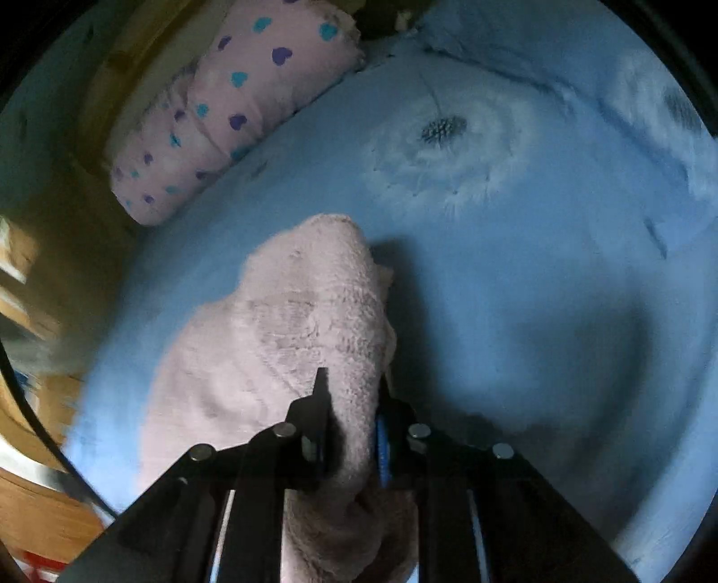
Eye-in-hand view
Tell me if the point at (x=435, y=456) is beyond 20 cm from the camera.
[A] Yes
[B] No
B
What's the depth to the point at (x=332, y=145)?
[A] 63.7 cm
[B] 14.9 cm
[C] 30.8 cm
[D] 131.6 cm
C
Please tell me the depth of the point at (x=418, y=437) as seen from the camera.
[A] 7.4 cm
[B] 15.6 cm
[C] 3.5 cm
A
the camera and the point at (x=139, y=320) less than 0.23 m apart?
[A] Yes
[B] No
B
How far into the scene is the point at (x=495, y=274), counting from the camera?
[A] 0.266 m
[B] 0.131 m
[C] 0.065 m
B
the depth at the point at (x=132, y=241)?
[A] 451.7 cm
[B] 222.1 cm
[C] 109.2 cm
C
